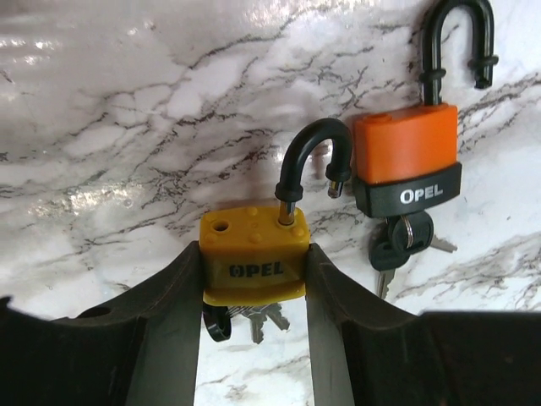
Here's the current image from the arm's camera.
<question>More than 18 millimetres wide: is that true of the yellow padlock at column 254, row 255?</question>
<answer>Yes.</answer>
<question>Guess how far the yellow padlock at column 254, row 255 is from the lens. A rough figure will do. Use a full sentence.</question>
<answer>The yellow padlock at column 254, row 255 has a depth from the camera of 13 centimetres.</answer>
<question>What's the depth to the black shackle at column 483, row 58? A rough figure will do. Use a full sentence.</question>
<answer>In this image, the depth of the black shackle at column 483, row 58 is roughly 14 centimetres.</answer>
